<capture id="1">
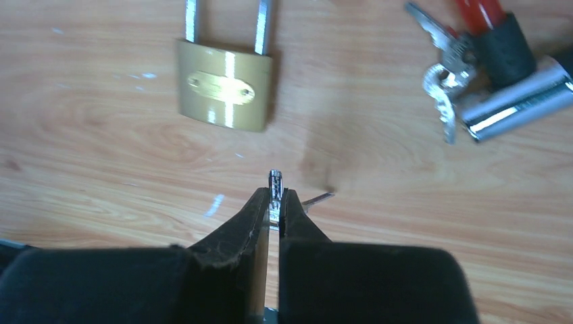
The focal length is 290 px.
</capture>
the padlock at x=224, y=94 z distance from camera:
16.4cm
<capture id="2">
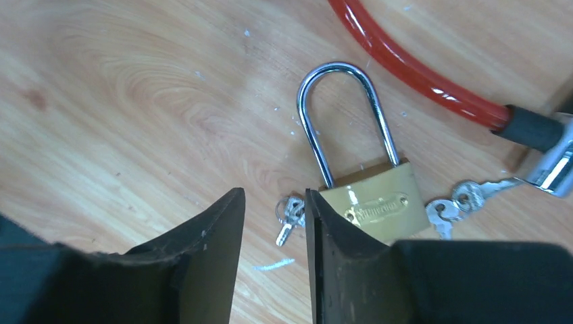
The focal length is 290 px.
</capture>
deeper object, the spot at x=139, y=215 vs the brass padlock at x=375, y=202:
the spot at x=139, y=215
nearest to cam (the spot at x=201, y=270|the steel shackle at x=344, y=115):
the spot at x=201, y=270
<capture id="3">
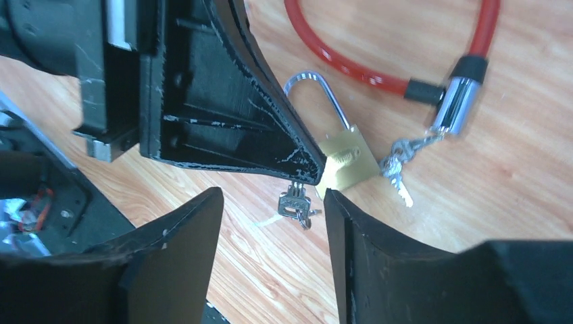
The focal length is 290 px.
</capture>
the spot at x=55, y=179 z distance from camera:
37.3cm
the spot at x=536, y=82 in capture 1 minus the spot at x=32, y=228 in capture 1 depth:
-19.9cm
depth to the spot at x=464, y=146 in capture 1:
15.9cm
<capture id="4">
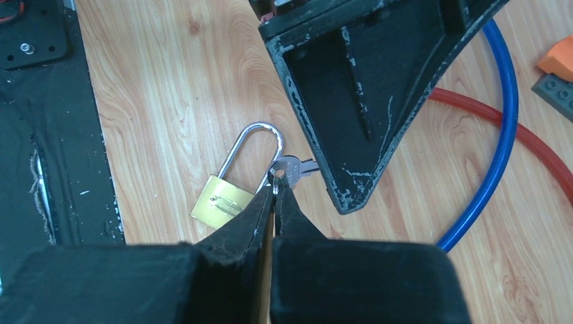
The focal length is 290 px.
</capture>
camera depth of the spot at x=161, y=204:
28.6cm
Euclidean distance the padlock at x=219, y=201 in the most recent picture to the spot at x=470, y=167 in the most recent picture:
25.9cm
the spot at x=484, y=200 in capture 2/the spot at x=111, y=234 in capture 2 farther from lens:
the spot at x=111, y=234 in capture 2
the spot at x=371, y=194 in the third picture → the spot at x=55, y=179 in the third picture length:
39.2cm
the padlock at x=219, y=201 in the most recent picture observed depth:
27.3cm
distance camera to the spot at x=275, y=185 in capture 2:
19.7cm
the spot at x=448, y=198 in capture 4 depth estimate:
29.6cm
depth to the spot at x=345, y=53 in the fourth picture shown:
9.9cm
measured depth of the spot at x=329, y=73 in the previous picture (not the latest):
26.6cm
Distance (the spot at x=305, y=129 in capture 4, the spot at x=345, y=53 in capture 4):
3.0cm
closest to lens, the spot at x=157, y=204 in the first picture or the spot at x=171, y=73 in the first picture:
the spot at x=171, y=73 in the first picture
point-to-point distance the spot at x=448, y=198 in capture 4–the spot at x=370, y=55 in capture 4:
25.0cm
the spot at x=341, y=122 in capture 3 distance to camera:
26.0cm
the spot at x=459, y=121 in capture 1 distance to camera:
15.4cm
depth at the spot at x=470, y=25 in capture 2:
15.1cm
